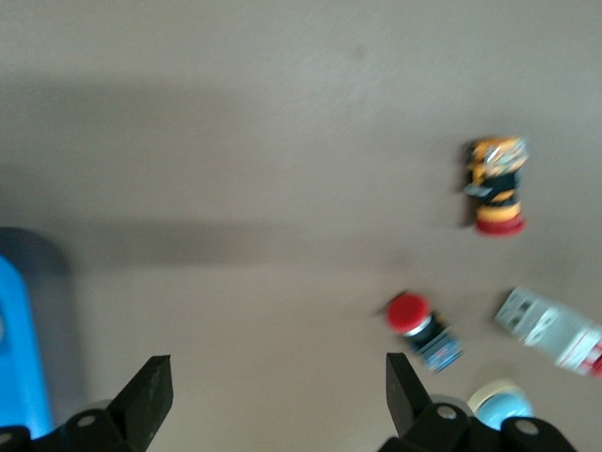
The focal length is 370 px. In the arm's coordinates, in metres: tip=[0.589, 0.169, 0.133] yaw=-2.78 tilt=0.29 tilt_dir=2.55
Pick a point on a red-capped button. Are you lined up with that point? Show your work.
Red-capped button: pixel (419, 324)
Going straight down, the gripper lands at: (258, 243)
Error right in the picture ≈ 0.131 m
Error up in the picture ≈ -0.075 m
Picture right, in the arm's axes = (cos(yaw), sin(yaw)) = (cos(-2.78), sin(-2.78)) = (-0.935, -0.354)
Picture up, in the arm's axes = (-sin(yaw), cos(yaw)) = (0.354, -0.935)
Move = error right × picture right + error up × picture up = 0.131 × (-0.935, -0.354) + (-0.075) × (0.354, -0.935) = (-0.149, 0.024) m
Goal = tip + move = (0.589, 0.169) + (-0.149, 0.024) = (0.440, 0.193) m
Distance to move = √((-0.149)² + 0.024²) = 0.151 m
Lined up (within 0.02 m)? 0.151 ≥ 0.02, so no
